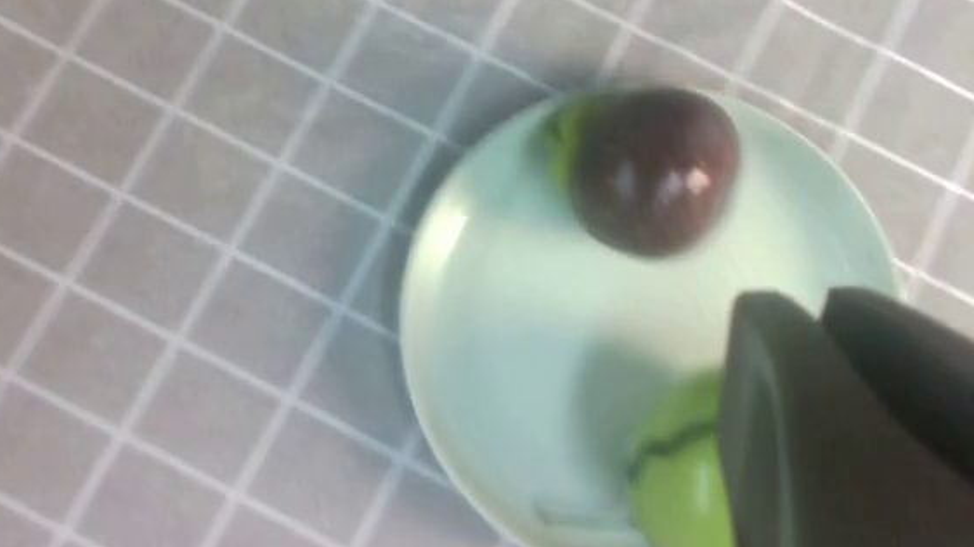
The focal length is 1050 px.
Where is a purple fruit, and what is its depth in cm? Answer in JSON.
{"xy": [655, 161], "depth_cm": 37.3}
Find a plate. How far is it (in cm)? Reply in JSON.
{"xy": [545, 338], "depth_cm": 41.0}
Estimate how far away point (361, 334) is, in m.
0.410
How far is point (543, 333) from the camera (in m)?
0.411
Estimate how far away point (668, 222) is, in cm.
37.8
